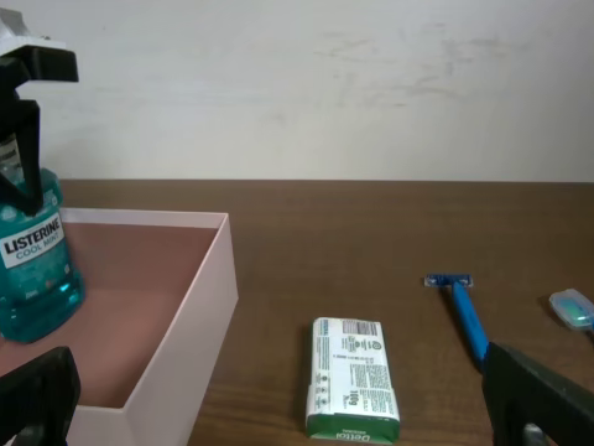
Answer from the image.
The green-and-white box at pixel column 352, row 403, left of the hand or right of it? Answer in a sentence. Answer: Compared with the jaws, the green-and-white box at pixel column 352, row 403 is off to the right.
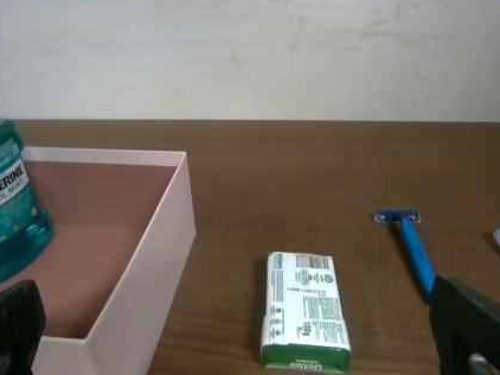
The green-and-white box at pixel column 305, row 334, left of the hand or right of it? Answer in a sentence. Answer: Compared with the jaws, the green-and-white box at pixel column 305, row 334 is off to the right.
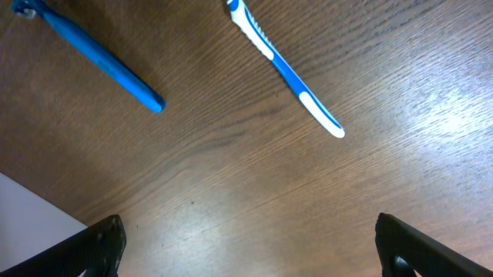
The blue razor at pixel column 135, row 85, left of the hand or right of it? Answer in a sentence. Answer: Compared with the jaws, the blue razor at pixel column 135, row 85 is off to the left.
